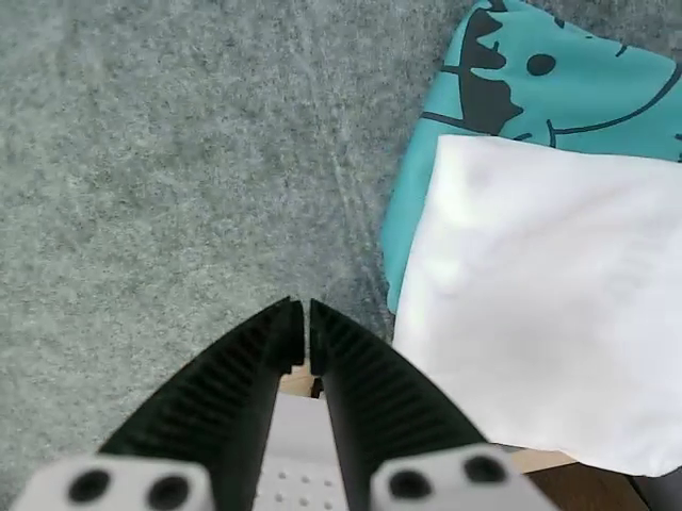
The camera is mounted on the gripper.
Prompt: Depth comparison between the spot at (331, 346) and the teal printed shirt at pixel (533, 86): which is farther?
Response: I think the teal printed shirt at pixel (533, 86).

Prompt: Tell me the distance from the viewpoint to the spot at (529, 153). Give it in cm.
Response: I'd estimate 18.5 centimetres.

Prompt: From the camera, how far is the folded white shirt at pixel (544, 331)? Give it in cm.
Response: It's 21.2 centimetres away.

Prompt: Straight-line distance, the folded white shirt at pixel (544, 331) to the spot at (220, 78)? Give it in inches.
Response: My estimate is 7.0 inches.

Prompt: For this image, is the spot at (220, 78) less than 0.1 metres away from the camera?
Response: nope

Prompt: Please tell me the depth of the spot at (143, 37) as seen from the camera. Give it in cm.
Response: Looks like 20.7 centimetres.

